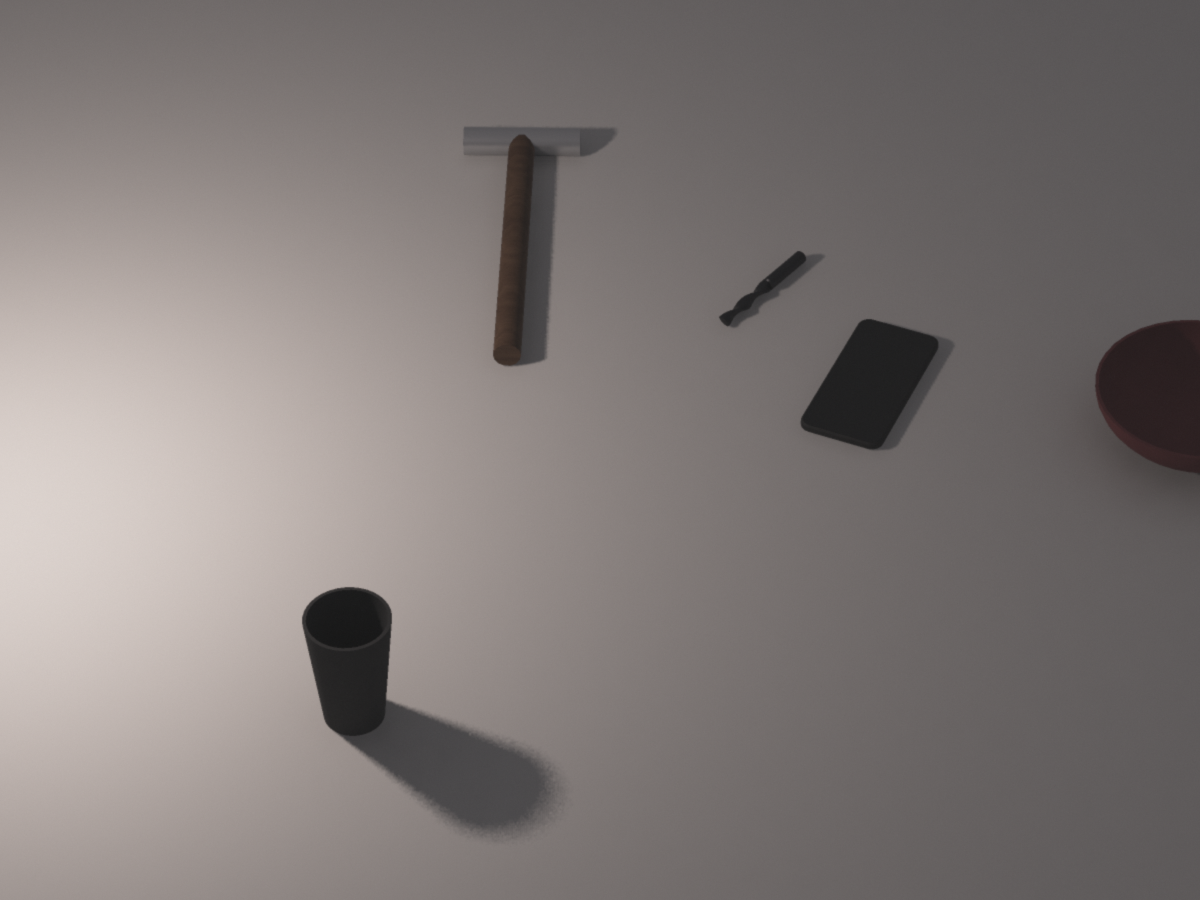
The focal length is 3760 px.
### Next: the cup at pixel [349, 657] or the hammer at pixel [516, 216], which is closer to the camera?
The cup.

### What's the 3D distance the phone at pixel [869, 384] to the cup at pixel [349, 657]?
About 0.61 m.

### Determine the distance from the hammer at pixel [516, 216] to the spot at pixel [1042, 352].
About 0.50 m.

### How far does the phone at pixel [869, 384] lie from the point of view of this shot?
About 3.31 m.

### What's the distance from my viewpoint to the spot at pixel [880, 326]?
About 3.36 m.

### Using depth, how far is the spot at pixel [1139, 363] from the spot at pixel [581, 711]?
About 0.63 m.

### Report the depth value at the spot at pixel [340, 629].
About 3.00 m.

